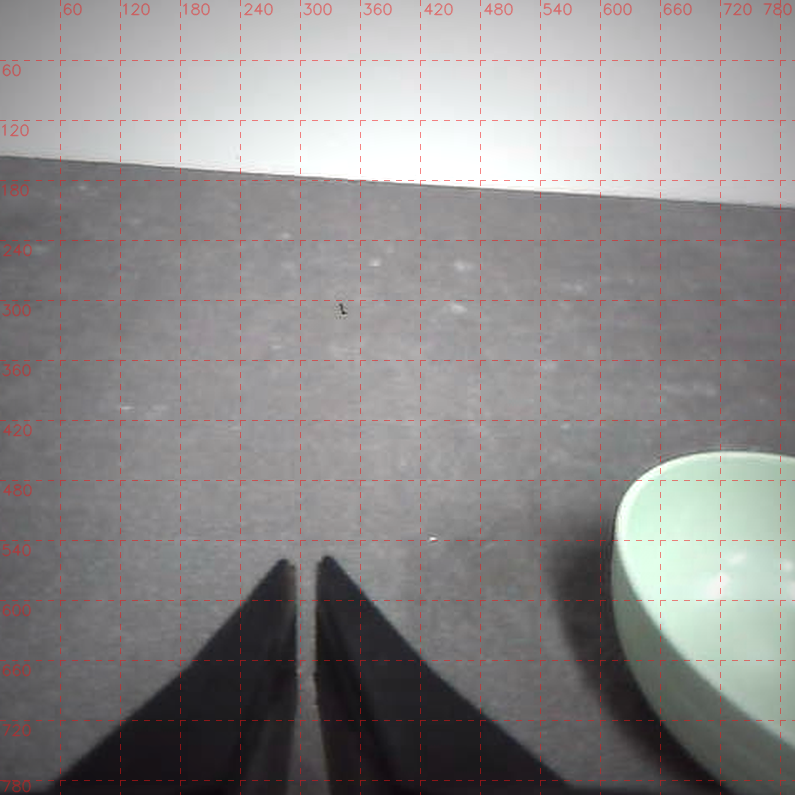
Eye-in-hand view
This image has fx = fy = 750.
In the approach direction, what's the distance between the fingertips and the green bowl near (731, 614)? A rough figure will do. 12cm
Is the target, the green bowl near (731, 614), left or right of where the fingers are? Right
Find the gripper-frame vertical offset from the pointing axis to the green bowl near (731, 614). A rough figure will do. Down by 10cm
